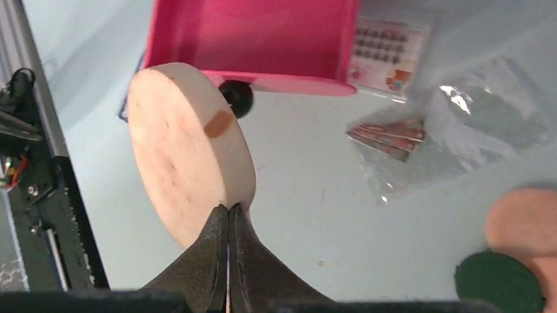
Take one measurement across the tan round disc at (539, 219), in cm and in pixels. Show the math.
True size ≈ 4.4 cm
Opposite edges: (539, 255), (540, 190)
Size in the image = √((540 - 539)² + (255 - 190)²) = 65 px
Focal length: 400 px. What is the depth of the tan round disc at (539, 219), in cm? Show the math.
Distance = focal length × true size / size in the image = 400 × 4.4 / 65 = 27.1 cm
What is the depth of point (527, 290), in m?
0.257
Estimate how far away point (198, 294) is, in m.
0.073
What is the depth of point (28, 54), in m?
0.594
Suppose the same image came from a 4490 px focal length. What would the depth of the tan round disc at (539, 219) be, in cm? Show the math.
Distance = focal length × true size / size in the image = 4490 × 4.4 / 65 = 303.9 cm
